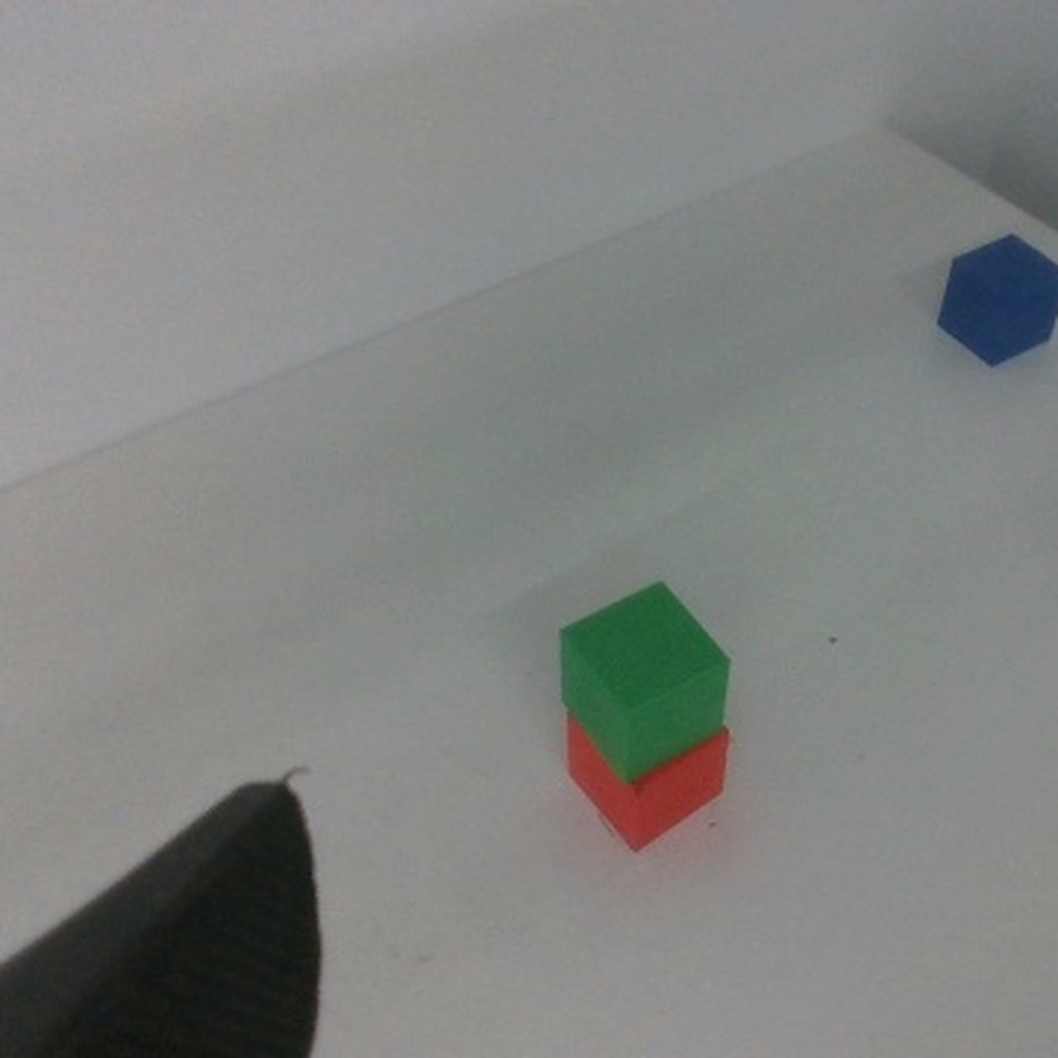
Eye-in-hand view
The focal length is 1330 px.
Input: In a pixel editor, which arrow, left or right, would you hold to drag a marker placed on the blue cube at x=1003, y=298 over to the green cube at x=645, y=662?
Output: left
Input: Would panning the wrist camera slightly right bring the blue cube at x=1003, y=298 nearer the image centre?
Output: yes
